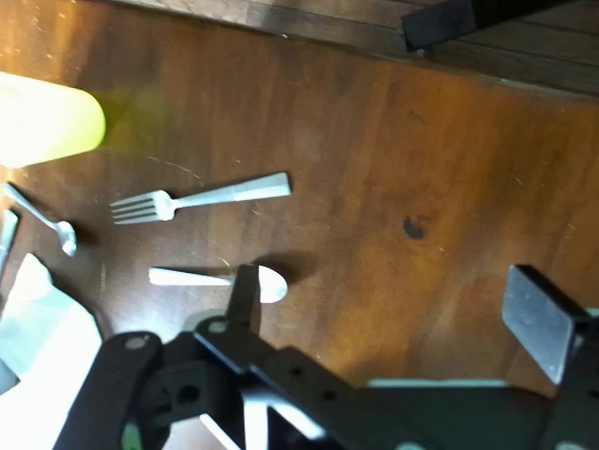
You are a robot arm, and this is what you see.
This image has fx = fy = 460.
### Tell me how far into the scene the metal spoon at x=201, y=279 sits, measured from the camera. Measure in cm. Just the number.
45.0

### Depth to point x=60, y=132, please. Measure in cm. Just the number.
40.1

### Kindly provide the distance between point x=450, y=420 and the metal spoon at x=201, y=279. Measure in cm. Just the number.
38.5

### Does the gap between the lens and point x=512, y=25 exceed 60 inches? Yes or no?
No

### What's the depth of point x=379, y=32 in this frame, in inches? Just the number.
44.0

